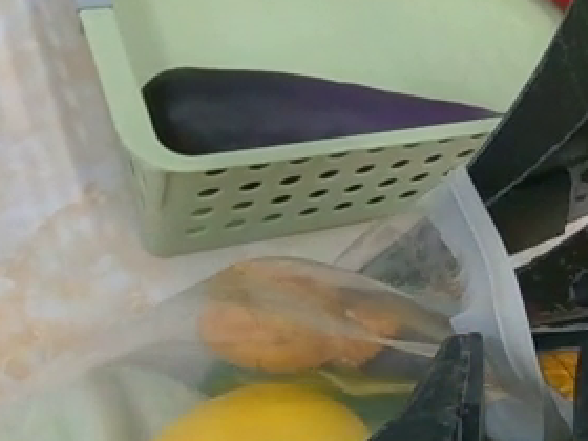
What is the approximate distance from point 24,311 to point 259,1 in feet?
0.600

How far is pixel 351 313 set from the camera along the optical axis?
200mm

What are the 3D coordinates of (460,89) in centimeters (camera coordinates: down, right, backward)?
(-6.6, 8.4, -45.3)

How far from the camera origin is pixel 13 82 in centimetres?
40.0

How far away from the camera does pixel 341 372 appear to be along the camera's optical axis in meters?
0.195

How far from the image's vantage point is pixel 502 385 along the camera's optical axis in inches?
5.29

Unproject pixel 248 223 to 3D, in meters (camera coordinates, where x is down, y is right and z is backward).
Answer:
(0.001, -0.015, -0.367)

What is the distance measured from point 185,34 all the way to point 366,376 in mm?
271

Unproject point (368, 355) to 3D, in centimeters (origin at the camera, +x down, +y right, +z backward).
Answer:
(2.8, 1.6, -19.2)

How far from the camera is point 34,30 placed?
0.415 meters

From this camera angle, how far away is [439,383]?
0.391 feet

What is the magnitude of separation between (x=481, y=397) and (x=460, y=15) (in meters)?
0.384

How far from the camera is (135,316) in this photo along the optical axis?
0.361 m

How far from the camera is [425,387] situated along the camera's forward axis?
0.389ft

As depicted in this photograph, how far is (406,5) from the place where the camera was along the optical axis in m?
0.471
